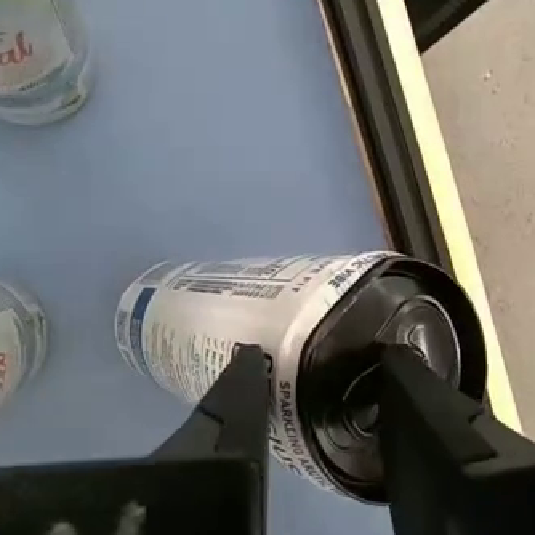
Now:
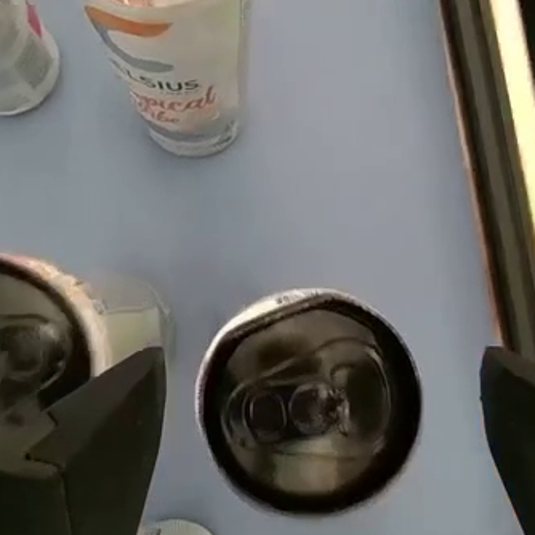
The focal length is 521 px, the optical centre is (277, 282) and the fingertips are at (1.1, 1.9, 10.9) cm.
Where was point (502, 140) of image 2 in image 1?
[378, 63]
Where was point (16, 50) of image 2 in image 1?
out of view
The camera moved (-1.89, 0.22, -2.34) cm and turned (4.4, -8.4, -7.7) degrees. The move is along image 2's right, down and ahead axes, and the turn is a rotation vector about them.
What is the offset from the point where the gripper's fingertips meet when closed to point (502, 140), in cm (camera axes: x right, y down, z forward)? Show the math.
Match in image 1: (378, 63)
Lens distortion: small
With the camera's turn undone = (378, 63) rotated by (-4.4, 8.4, 7.7) degrees = (483, 121)
Parallax in x = 483 - 502 = -19 px
Pixels from centre = 483 - 277 = 206 px
Depth = (focal length * move right - pixels from centre * move ahead) / parallax = (521 * (-1.89) - 206 * (-2.34)) / (-19) = (-984.69 - (-482.04)) / (-19) = -502.65 / (-19) = 26.5 cm
Right of the camera = (x - centre x) * depth / focal length = (502 - 277) * 26.5 / 521 = 11.4 cm
Down from the camera = (y - centre y) * depth / focal length = (140 - 282) * 26.5 / 521 = -7.2 cm
From the fingertips = (right, down, depth) - fingertips = (11.4, -7.2, 26.5) - (1.1, 1.9, 10.9) = (10.3, -9.1, 15.6) cm
Between the fingers? no
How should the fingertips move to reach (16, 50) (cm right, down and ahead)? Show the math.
Match in image 1: out of view, so can't triangulate
Depth by eye: about 22.3 cm
Right of the camera: about -11.3 cm
Down from the camera: about -10.1 cm
From the fingertips = (right, down, depth) - fingertips = (-11.3, -10.1, 22.3) - (1.1, 1.9, 10.9) = (-12.4, -12.0, 11.4) cm
Between the fingers? no
